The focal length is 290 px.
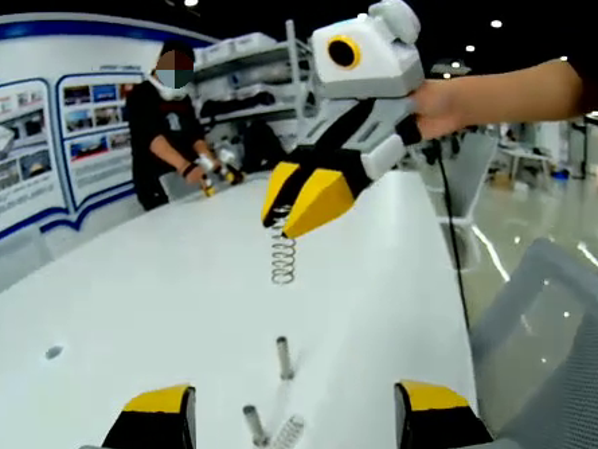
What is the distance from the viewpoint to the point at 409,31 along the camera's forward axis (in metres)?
0.165

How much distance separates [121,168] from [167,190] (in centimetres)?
121.7

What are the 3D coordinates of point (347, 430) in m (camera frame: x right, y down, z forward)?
(0.049, 0.195, 0.218)

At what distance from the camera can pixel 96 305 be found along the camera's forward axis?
455 mm

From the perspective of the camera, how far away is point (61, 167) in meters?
1.572

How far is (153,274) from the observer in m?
0.573

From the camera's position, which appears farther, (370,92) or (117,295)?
(117,295)

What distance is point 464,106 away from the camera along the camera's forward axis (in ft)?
0.733

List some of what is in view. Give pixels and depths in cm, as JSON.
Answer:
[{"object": "pins", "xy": [284, 359], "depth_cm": 27.9}]

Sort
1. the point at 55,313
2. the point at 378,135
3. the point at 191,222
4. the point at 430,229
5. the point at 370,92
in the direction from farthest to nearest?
the point at 191,222
the point at 430,229
the point at 55,313
the point at 370,92
the point at 378,135

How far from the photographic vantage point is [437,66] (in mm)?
4567

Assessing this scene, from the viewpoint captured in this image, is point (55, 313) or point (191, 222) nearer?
point (55, 313)

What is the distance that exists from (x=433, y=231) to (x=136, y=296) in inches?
27.72

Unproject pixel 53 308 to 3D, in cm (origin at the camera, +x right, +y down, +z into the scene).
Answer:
(-55.2, 17.1, 44.1)

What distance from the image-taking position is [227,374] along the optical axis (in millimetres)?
300

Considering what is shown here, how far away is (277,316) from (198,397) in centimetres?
17.4

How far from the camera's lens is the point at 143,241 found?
802 mm

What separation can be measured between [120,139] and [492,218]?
12.476ft
